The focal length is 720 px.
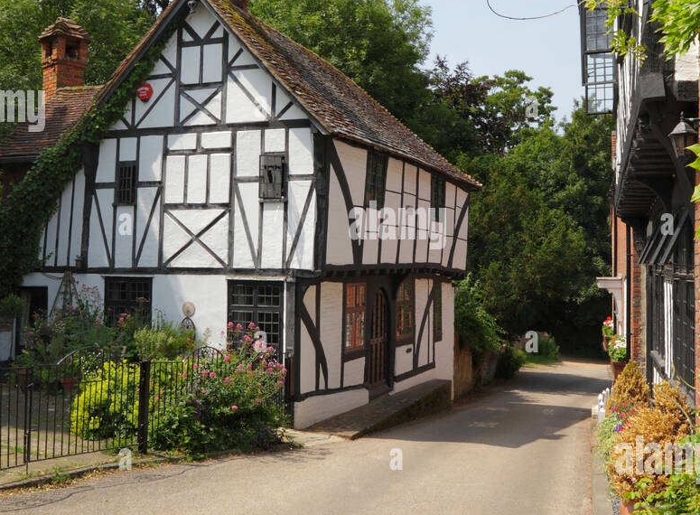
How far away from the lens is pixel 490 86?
44265mm

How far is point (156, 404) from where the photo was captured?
39.0 feet

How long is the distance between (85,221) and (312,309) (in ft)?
21.4

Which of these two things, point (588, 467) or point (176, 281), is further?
point (176, 281)

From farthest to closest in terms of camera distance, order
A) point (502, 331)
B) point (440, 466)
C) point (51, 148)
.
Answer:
point (502, 331) > point (51, 148) > point (440, 466)

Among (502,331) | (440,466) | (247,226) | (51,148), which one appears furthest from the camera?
(502,331)

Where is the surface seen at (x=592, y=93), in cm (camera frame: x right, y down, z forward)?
(538, -364, 1572)

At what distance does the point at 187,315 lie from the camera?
1589cm

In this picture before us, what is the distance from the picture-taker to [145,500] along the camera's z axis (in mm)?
8981

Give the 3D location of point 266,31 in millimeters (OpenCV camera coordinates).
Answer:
(-2014, -5545, 17910)

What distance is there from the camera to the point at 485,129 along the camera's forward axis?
143 ft

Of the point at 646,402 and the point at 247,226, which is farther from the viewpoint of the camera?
the point at 247,226

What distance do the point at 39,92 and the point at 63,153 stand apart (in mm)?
10581

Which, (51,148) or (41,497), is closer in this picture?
(41,497)

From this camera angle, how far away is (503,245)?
34188mm

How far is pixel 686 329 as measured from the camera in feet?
25.0

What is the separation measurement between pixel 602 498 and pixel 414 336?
10906mm

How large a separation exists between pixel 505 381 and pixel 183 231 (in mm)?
17489

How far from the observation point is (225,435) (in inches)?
471

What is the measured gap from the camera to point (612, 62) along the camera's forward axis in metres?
14.4

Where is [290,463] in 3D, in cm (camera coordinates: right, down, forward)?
(-94, 327, 1147)

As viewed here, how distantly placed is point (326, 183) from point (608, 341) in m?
11.7

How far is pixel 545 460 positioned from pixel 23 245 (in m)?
13.6
